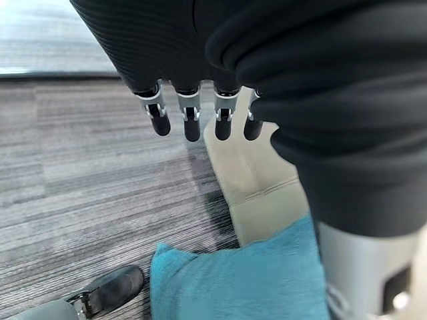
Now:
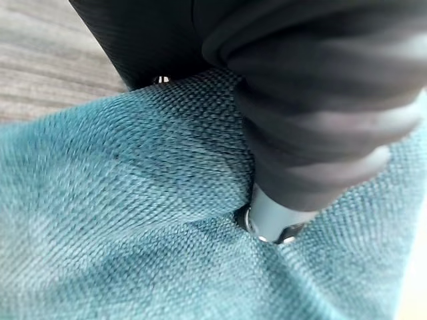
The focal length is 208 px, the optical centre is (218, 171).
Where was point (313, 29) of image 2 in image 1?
on the gripper
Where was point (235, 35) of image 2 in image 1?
on the gripper
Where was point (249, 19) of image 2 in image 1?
on the gripper
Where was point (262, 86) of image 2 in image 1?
on the gripper
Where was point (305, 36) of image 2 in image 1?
on the gripper
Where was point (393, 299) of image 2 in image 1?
out of view
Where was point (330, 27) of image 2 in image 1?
on the gripper
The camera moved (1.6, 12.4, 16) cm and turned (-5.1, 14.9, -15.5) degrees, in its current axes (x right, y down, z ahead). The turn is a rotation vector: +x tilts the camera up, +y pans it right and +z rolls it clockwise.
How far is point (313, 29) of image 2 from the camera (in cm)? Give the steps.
Match in image 1: it moves with the camera, so can't triangulate
Depth ≈ 5.5 cm
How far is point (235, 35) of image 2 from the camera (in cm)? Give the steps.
Match in image 1: it moves with the camera, so can't triangulate
Depth ≈ 6.5 cm
